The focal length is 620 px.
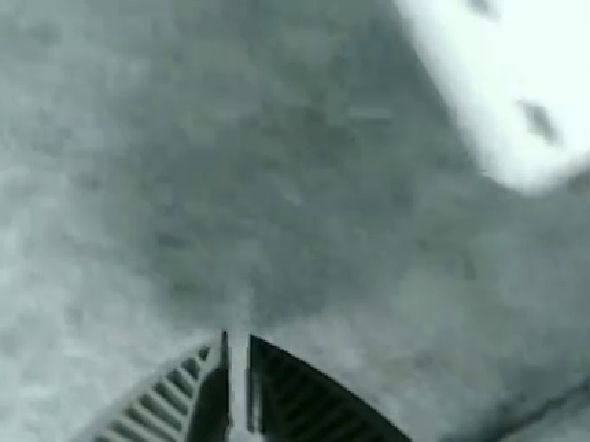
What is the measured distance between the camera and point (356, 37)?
11.5 centimetres

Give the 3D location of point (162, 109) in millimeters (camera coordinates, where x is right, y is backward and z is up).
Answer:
(-25, -120, 21)

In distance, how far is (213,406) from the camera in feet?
0.353

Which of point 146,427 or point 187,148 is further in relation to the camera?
point 187,148

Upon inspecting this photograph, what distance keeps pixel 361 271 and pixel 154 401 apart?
0.160ft

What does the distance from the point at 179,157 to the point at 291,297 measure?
3.6cm

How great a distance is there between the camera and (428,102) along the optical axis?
0.118 metres

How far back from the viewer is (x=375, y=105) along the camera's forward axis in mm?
118

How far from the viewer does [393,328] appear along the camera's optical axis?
0.129 meters

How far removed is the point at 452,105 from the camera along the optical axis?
118 mm

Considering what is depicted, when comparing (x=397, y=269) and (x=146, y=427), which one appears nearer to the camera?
(x=146, y=427)

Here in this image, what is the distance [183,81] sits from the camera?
11.8 cm

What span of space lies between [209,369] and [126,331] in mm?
31

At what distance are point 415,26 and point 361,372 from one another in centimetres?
7.0

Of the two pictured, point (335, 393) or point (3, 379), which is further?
point (3, 379)

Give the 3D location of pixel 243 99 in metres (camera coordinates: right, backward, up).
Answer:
(-0.010, -0.119, 0.023)

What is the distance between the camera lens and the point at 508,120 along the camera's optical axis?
118 mm

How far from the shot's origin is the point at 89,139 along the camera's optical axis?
12.2cm

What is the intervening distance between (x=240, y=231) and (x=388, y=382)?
0.046 metres

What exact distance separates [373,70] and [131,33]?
0.045 m

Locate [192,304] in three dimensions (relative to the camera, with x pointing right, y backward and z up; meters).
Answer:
(-0.021, -0.129, -0.017)
